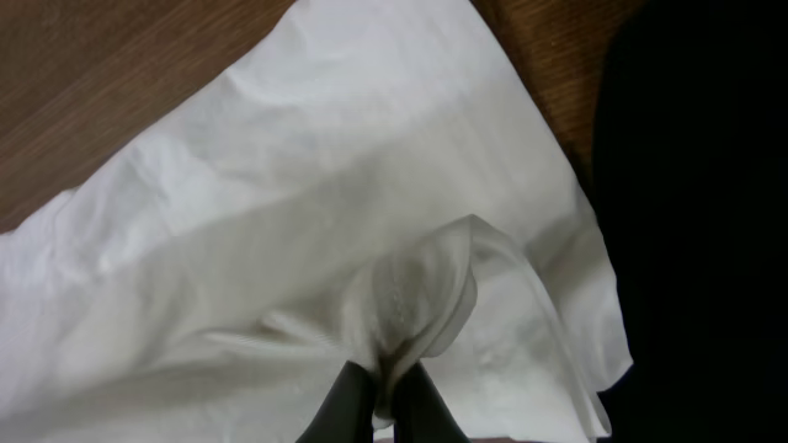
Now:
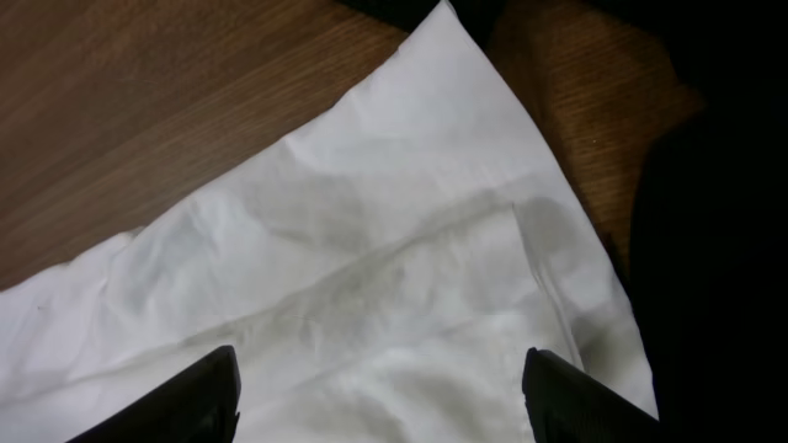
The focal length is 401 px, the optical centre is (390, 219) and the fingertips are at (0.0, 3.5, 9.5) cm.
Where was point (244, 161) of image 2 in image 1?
[184, 101]
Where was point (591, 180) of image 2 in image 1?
[552, 86]
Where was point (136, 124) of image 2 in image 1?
[66, 73]
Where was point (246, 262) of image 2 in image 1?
[198, 207]
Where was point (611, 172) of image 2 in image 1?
[572, 76]
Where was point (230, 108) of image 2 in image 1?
[166, 45]
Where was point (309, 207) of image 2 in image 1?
[257, 142]
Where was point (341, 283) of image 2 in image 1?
[296, 220]
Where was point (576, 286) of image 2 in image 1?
[541, 198]
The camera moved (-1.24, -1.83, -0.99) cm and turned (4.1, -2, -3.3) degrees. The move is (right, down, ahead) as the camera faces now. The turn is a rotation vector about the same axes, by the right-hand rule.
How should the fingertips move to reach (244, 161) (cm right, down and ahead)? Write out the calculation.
Same point in image 1: (184, 101)
Lens distortion: small
Corrected for the turn = (184, 101) rotated by (-4.1, 2, 3.3) degrees = (211, 122)
Shift in y = 122 - 161 = -39 px
Pixels from centre = 122 - 219 = -97 px
Depth = (focal length * move down - pixels from centre * move ahead) / shift = (401 * (-1.83) - (-97) * (-0.99)) / (-39) = (-733.83 - 96.03) / (-39) = -829.86 / (-39) = 21.3 cm
Right of the camera = (x - centre x) * depth / focal length = (244 - 390) * 21.3 / 401 = -7.8 cm
Down from the camera = (y - centre y) * depth / focal length = (161 - 219) * 21.3 / 401 = -3.1 cm
From the fingertips = (right, down, depth) - fingertips = (-7.8, -3.1, 21.3) - (0.0, 3.5, 9.5) = (-7.8, -6.6, 11.8) cm
Between the fingers? no
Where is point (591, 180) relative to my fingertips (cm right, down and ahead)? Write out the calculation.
Same point in image 1: (552, 86)
Lens distortion: small
Corrected for the turn = (552, 86) rotated by (-4.1, 2, 3.3) degrees = (572, 125)
Shift in y = 125 - 180 = -55 px
Pixels from centre = 125 - 219 = -94 px
Depth = (focal length * move down - pixels from centre * move ahead) / shift = (401 * (-1.83) - (-94) * (-0.99)) / (-55) = (-733.83 - 93.06) / (-55) = -826.89 / (-55) = 15.0 cm
Right of the camera = (x - centre x) * depth / focal length = (591 - 390) * 15.0 / 401 = 7.5 cm
Down from the camera = (y - centre y) * depth / focal length = (180 - 219) * 15.0 / 401 = -1.5 cm
From the fingertips = (right, down, depth) - fingertips = (7.5, -1.5, 15.0) - (0.0, 3.5, 9.5) = (7.5, -5.0, 5.5) cm
Between the fingers? no
